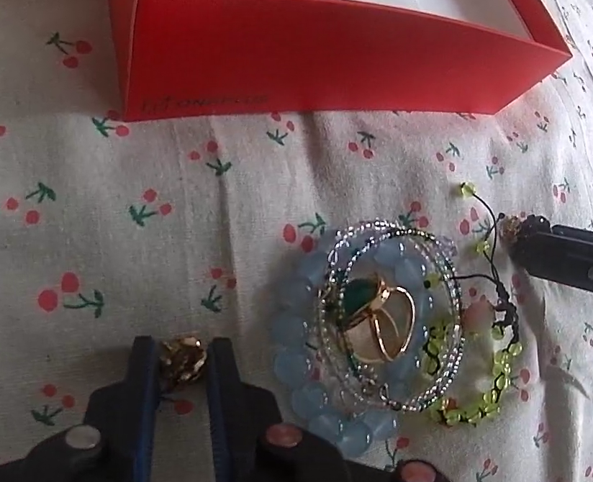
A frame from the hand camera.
Measured from the camera, point x=361, y=441 is 5.2 inches away.
The additional distance from the camera to point x=192, y=108, beyond point x=6, y=476, is 2.8 inches.
Point x=160, y=234 and point x=60, y=244 are 1.1 inches apart.
Comparing point x=484, y=398 with point x=160, y=234, the object at greater depth is point x=484, y=398.
Point x=60, y=244 is at a depth of 4.3 inches.
